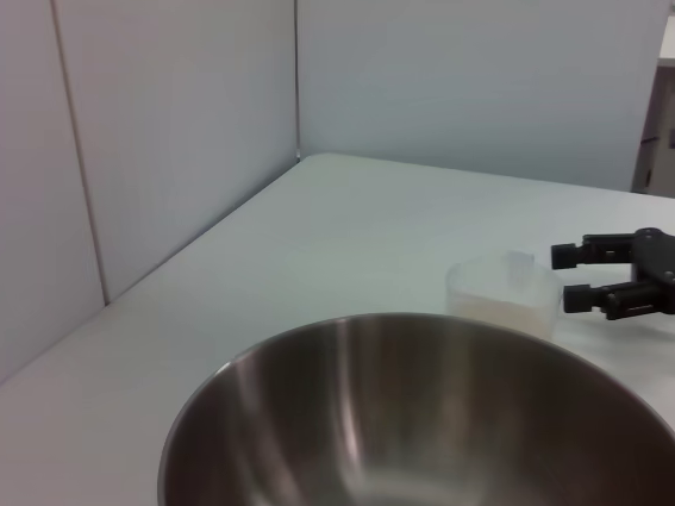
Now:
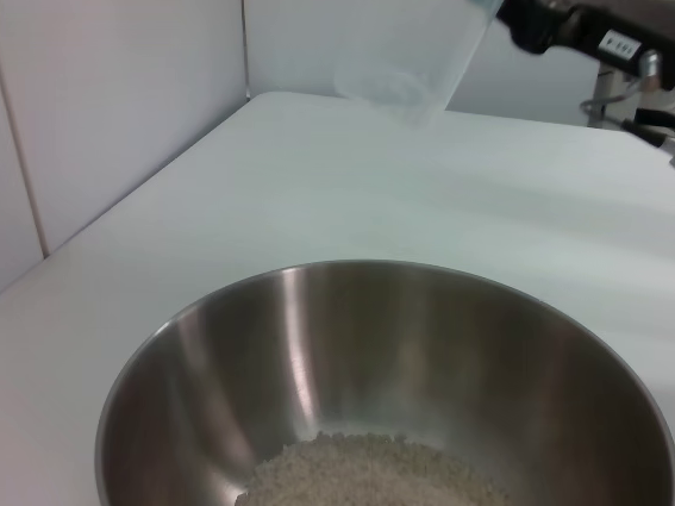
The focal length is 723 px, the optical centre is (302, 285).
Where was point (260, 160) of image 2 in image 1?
[310, 217]
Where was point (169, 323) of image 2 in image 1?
[229, 364]
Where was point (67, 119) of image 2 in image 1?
[136, 175]
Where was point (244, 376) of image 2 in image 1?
[295, 419]
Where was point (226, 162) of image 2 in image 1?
[278, 218]
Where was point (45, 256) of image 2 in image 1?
[107, 303]
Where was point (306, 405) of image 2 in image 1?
[353, 451]
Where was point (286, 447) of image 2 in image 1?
[333, 490]
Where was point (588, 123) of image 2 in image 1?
[631, 188]
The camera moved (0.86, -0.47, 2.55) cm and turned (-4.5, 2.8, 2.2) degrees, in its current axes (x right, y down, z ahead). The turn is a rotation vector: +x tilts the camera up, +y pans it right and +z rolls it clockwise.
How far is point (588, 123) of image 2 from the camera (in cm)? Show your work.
In image 1: (631, 188)
Lens distortion: small
Without the rotation = (631, 188) rotated by (4.5, -2.8, -2.2) degrees = (589, 120)
Disparity in y = 120 − 123 = -3 px, too small to triangulate
Estimated depth ≈ 79.5 cm
